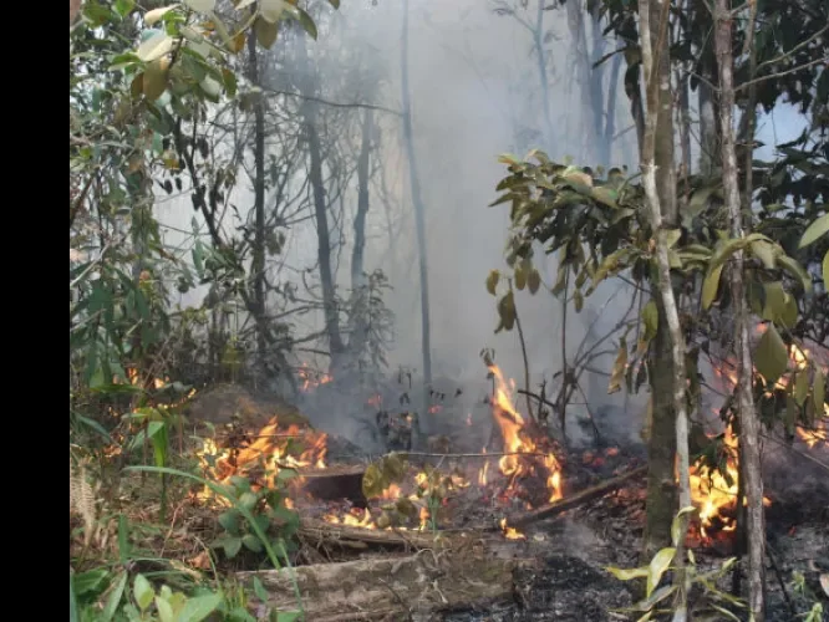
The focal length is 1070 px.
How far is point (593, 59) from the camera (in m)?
5.494
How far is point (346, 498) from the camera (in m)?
5.543
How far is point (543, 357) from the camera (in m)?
5.415
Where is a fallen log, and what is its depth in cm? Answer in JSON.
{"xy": [360, 536], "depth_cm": 489.2}
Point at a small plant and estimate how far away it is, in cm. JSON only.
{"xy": [260, 515], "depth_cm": 460.9}
